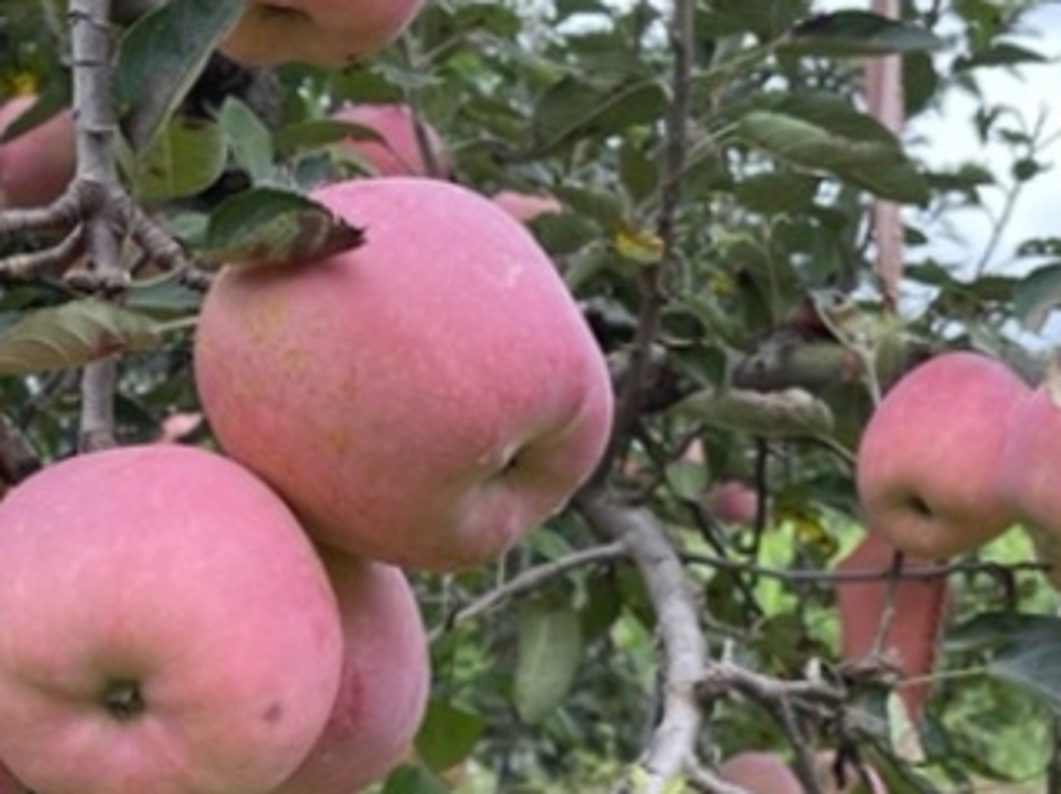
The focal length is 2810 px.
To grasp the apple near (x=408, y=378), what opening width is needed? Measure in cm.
8.4 cm
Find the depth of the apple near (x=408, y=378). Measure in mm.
612 mm
